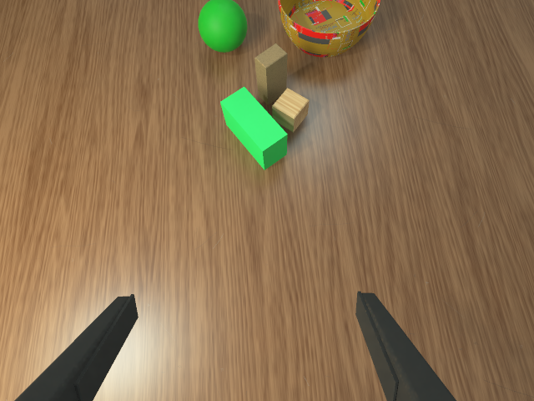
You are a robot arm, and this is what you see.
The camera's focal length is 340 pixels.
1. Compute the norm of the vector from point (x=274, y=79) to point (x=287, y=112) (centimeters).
5cm
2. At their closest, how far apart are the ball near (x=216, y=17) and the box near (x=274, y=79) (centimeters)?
7cm
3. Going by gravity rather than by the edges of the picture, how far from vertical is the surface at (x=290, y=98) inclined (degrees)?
90°
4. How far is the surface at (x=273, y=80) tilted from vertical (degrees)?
0°
